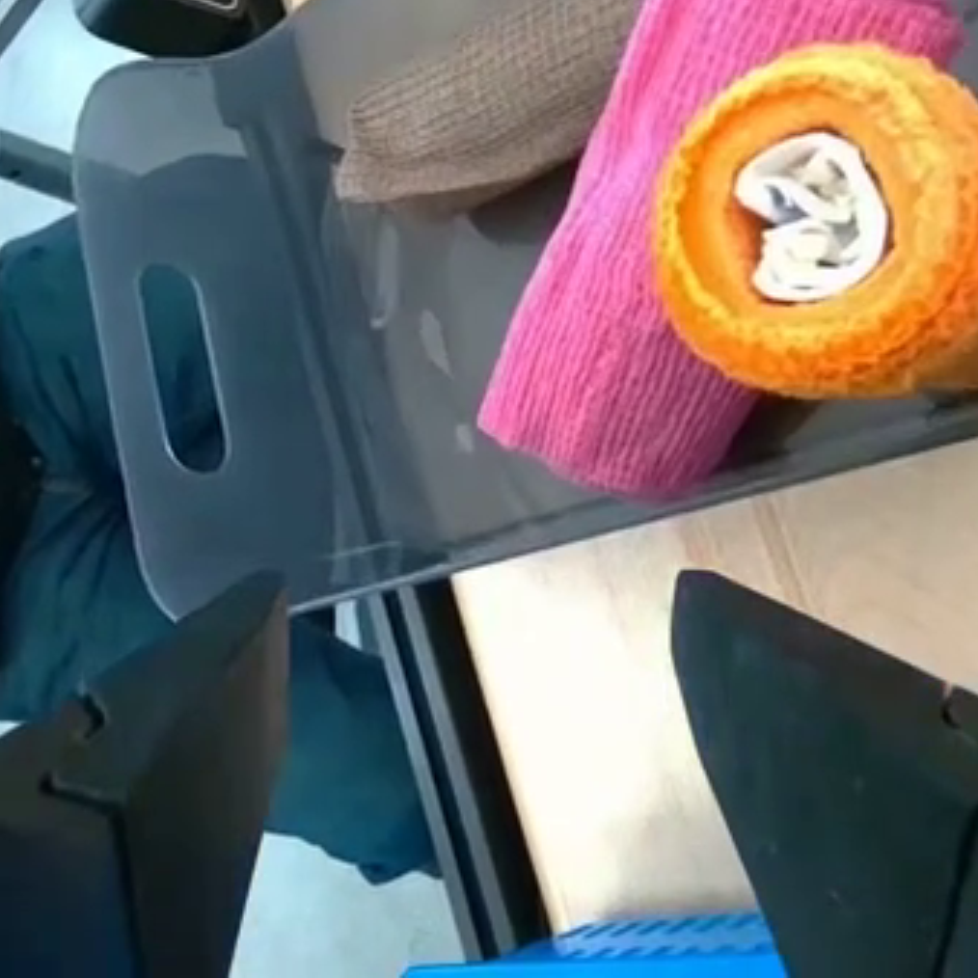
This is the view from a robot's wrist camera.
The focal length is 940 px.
Rebuilding this photo as paper cutout layers, should the pink roll at (623, 299) be placed behind the orange roll at (843, 221)? yes
In a nearest-first ordering of the pink roll at (623, 299) and the orange roll at (843, 221) by distance from the camera, would placing the orange roll at (843, 221) second be wrong or correct? wrong
